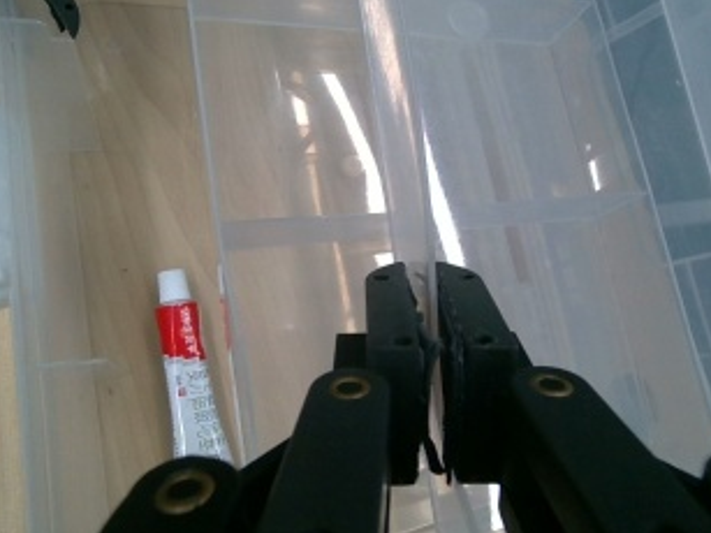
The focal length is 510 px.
range to the spot at 19,82 ... 19 centimetres
range to the spot at 144,381 ... 26 centimetres
range to the spot at 103,147 ... 28 centimetres
range to the spot at 325,188 ... 31 centimetres
range to the spot at 242,290 ... 28 centimetres
range to the spot at 211,392 ... 25 centimetres
distance between the spot at 19,82 and the spot at 279,77 ... 16 centimetres
viewer distance to the spot at 279,77 ... 32 centimetres
